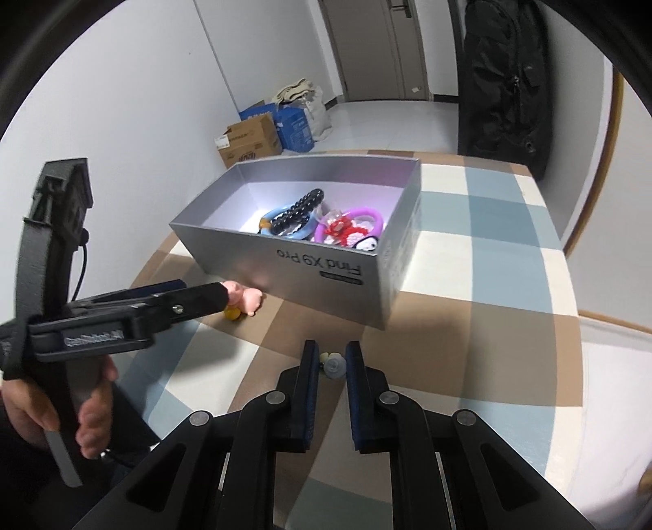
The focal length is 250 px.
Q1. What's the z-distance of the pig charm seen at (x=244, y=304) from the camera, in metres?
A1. 0.173 metres

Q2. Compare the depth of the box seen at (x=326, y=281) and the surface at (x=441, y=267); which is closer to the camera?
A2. the box seen at (x=326, y=281)

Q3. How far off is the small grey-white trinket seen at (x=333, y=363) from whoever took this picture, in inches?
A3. 4.7 inches

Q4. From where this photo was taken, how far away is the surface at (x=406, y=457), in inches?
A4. 2.0 inches

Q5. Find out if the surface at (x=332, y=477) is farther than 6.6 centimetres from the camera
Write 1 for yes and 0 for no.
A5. 1

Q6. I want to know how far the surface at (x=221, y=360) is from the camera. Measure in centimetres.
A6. 15.8 centimetres

